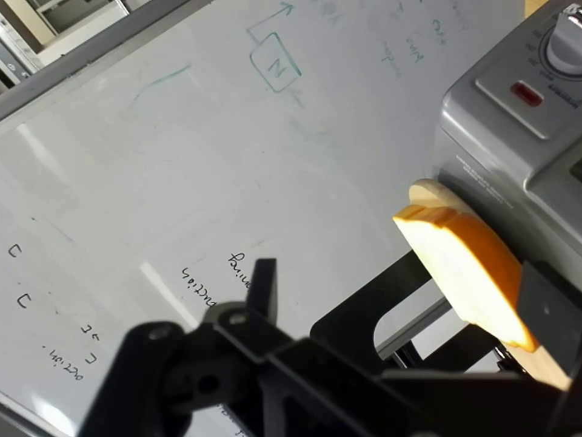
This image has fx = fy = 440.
The estimated depth of pixel column 381, row 173 from the camera is 41.5 inches.
Looking through the camera, pixel column 362, row 276 is about 45.8 inches away.
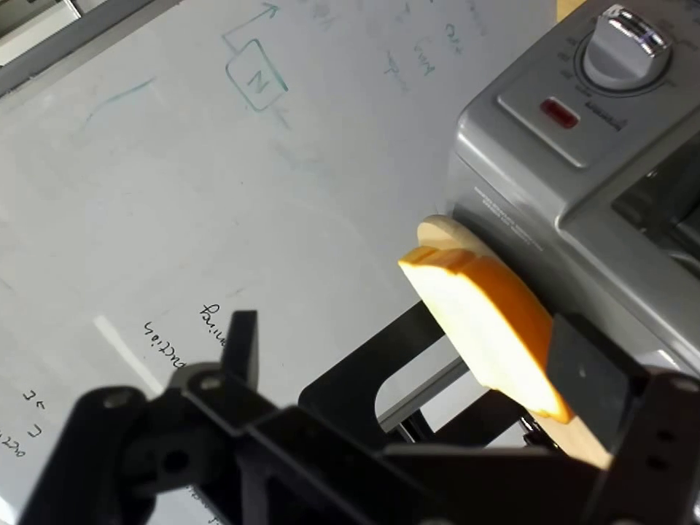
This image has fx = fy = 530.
The estimated depth of pixel column 408, row 306 from the camera is 47.0 inches.
Looking through the camera, pixel column 364, row 30 is about 35.7 inches away.
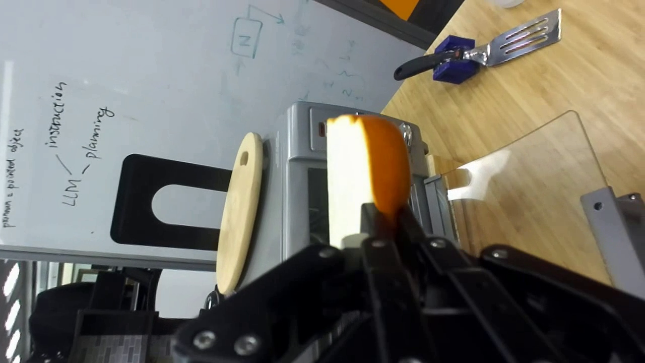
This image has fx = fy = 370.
The estimated depth of pixel column 591, row 252 from the camera is 13.6 inches.
Looking through the camera, pixel column 506, row 53 is about 18.5 inches away.
